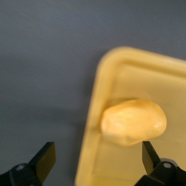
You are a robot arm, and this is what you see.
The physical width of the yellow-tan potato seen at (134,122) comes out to 6.5cm.
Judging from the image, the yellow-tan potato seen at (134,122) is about 10.3cm long.
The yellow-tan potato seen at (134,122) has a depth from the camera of 21.7cm.
